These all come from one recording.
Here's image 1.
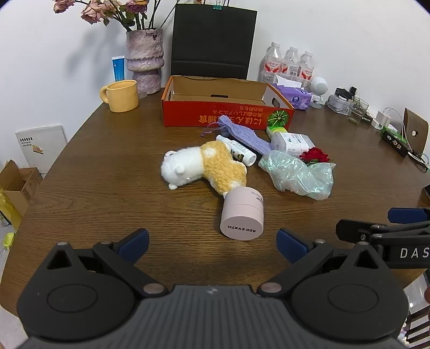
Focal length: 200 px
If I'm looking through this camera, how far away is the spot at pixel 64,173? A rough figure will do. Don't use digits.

thirteen inches

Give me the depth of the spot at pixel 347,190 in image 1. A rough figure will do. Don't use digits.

fourteen inches

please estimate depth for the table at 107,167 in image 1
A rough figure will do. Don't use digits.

fourteen inches

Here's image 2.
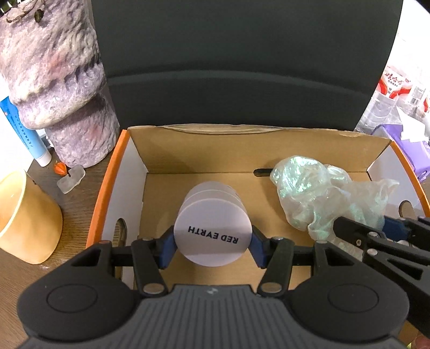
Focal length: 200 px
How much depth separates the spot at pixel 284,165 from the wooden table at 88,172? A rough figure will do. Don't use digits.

two inches

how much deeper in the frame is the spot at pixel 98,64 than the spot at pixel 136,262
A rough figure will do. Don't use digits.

four inches

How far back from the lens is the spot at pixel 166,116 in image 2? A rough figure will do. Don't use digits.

seven inches

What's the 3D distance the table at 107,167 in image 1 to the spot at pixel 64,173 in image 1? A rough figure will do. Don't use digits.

four inches

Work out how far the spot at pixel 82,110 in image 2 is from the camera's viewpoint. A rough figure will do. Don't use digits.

seven inches

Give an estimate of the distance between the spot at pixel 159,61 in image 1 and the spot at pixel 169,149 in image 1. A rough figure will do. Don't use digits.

fifteen inches

